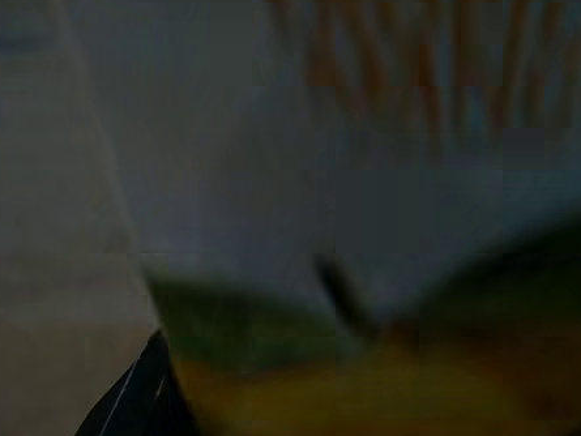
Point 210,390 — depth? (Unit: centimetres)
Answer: 7.1 cm
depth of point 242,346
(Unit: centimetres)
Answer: 6.7 cm
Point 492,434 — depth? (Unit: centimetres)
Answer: 6.7 cm
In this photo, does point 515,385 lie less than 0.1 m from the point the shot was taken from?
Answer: yes
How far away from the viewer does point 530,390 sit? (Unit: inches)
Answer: 2.5 in
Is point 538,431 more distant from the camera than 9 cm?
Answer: no
